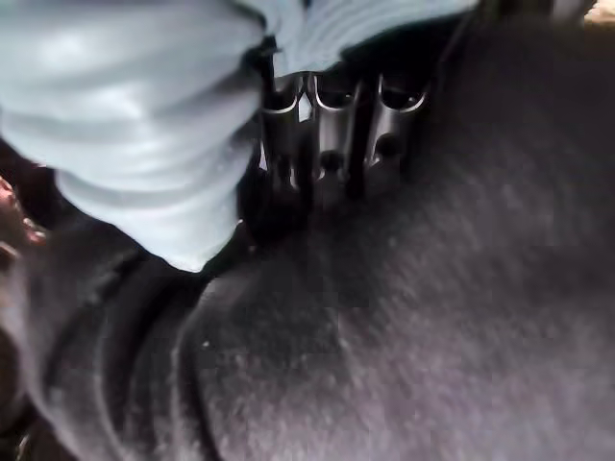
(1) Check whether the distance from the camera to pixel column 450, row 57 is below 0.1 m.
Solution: yes
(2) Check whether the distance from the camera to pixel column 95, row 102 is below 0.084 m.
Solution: yes
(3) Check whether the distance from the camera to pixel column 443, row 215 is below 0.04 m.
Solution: no
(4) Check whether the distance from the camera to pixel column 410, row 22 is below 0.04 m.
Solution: no
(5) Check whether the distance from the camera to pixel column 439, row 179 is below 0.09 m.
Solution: yes
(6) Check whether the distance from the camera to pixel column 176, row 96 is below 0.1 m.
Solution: yes
